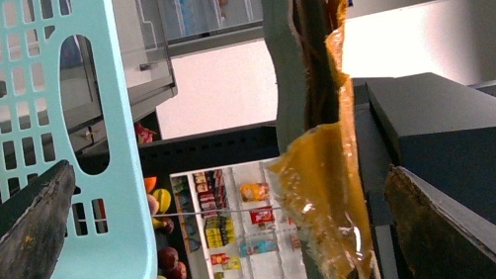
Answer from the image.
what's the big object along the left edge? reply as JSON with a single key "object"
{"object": "plastic basket"}
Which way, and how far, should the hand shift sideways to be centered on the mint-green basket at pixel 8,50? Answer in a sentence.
Centering the tool tip on the mint-green basket at pixel 8,50 calls for a sideways translation of 6.2 inches to the left.
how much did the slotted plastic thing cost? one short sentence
I can't tell its price from the photo.
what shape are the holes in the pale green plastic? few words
elongated, rounded slots
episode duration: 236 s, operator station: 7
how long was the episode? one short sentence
The episode lasted 236 s.
